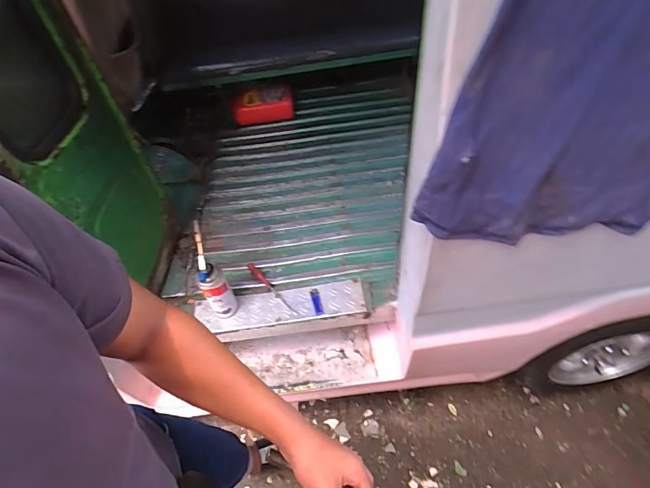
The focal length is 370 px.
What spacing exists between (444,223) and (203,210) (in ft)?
2.99

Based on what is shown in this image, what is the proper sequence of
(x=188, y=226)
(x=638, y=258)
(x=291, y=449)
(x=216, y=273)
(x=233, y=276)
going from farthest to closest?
(x=188, y=226) > (x=233, y=276) > (x=216, y=273) > (x=638, y=258) > (x=291, y=449)

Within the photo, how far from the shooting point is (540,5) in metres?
0.36

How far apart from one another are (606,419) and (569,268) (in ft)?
3.18

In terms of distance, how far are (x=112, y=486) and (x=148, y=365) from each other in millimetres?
162

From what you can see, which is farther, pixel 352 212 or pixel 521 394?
pixel 521 394

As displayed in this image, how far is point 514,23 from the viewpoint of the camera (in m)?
0.36

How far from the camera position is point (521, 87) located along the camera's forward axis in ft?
1.33

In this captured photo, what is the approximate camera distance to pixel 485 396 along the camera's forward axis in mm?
1301

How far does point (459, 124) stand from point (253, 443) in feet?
3.70

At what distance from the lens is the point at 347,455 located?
42.7 centimetres

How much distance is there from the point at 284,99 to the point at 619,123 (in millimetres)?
1234

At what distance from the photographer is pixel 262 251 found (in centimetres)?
111.0

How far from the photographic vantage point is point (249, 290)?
101.9cm

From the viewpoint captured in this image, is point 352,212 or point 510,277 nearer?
point 510,277

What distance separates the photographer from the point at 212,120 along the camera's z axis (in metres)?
1.53

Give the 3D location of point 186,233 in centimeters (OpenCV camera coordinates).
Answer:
(-44.9, -3.6, 116.7)

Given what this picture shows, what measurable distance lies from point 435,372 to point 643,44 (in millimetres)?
856

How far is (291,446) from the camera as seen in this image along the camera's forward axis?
414mm

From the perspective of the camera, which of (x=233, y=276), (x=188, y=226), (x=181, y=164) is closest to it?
(x=233, y=276)

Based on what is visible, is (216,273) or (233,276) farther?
(233,276)

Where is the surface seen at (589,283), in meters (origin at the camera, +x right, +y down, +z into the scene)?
(0.483, 0.072, 0.680)

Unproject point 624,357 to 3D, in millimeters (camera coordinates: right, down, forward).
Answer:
(895, 338, 1115)
